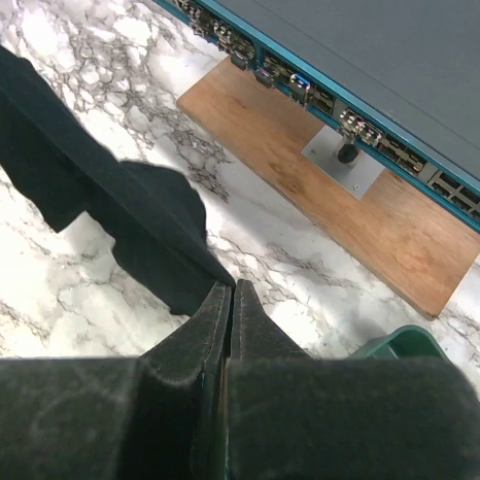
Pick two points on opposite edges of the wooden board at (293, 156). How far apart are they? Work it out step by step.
Real size ≈ 43.9 cm
Edges: (196, 83), (460, 281)
Size in pixels = √((460 - 196)² + (281 - 83)²) = 330 px
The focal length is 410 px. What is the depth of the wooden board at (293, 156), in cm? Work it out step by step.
Distance from the camera = focal length · real size / size in pixels = 410 · 43.9 / 330 = 54.5 cm
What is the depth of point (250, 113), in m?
0.55
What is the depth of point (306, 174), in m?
0.54
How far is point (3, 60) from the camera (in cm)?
17.7
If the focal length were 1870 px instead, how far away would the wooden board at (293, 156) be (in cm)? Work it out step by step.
Distance from the camera = focal length · real size / size in pixels = 1870 · 43.9 / 330 = 248.8 cm
